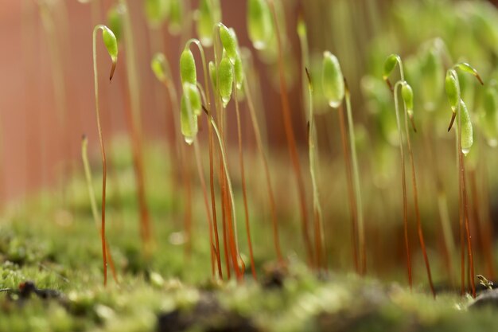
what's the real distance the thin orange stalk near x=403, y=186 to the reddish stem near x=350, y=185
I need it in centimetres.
0.8 cm
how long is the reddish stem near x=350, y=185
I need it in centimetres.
1.0 cm
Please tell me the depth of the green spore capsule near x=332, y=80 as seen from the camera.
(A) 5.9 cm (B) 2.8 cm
(A)
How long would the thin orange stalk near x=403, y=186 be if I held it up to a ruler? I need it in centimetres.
1.2 cm
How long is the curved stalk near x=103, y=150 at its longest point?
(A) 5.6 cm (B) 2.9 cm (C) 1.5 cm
(C)
